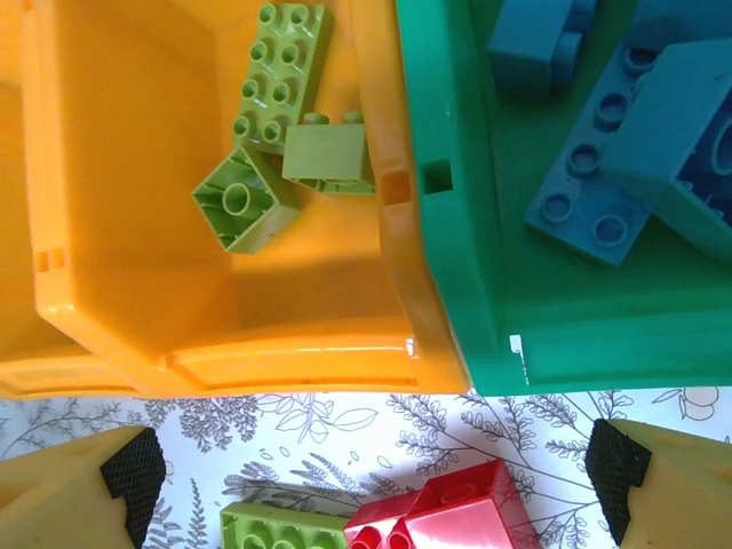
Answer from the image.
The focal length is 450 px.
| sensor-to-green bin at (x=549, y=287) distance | 15.4 cm |
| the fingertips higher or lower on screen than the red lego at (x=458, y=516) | Higher |
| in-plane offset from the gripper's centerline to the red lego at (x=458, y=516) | Right 2.7 cm, then down 5.7 cm |
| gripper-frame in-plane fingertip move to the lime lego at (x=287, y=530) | Left 3.6 cm, then down 10.7 cm |
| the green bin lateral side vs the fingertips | Right |
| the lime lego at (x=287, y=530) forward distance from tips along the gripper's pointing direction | 5.6 cm |
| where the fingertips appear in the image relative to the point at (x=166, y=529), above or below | Above |
